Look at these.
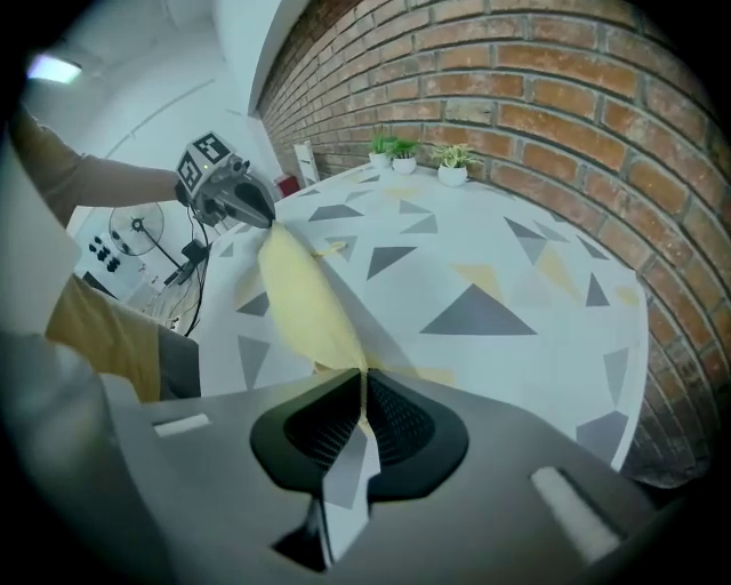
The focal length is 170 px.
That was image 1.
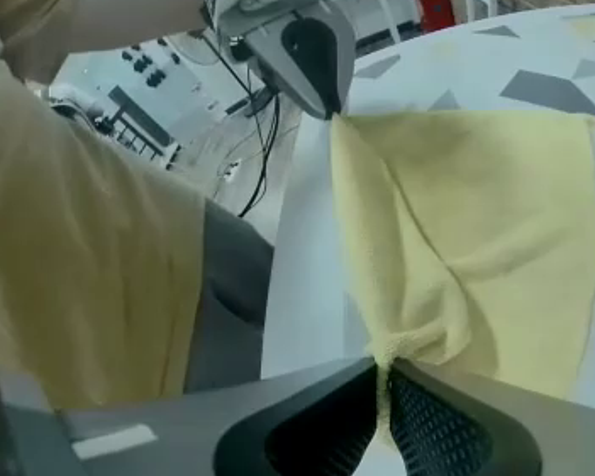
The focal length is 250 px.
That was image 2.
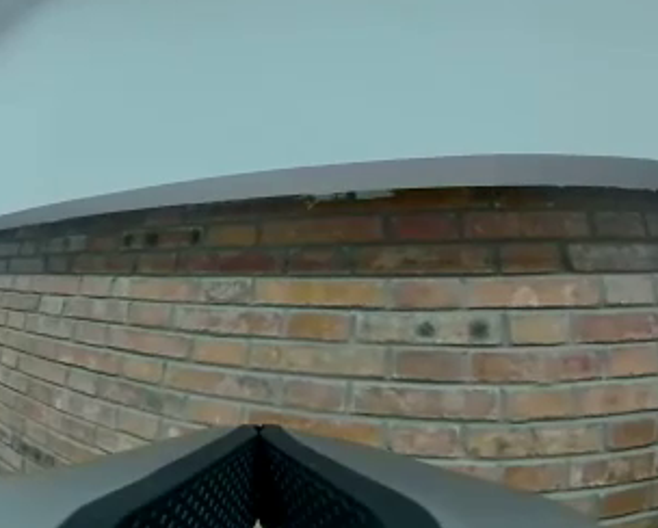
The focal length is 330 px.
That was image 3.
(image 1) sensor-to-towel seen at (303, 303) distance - 17cm
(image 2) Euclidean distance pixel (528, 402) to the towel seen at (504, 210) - 14cm
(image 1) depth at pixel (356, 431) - 12cm
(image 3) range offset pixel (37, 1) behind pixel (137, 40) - 41cm
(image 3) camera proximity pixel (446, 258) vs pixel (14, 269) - pixel (446, 258)
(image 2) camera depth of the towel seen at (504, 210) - 13cm
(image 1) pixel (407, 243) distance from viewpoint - 23cm
